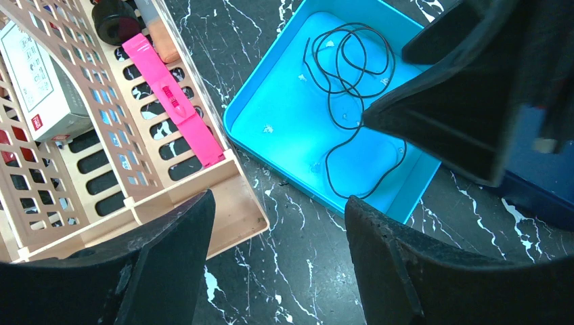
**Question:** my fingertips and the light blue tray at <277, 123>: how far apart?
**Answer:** Around 17.0 cm to the light blue tray at <277, 123>.

